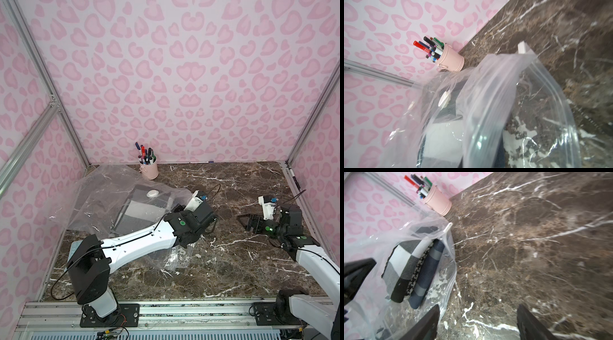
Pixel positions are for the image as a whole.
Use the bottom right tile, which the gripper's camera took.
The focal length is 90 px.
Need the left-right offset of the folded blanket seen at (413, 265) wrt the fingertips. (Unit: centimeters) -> 22.0 cm to the left.
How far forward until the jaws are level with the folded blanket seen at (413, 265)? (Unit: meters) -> 0.211 m.
